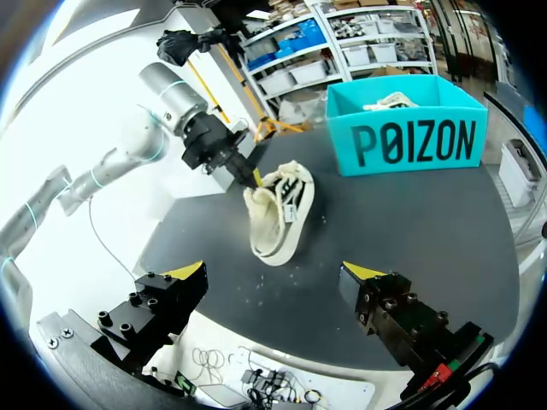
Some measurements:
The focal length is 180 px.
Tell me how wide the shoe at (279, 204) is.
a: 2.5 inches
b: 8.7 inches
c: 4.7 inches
c

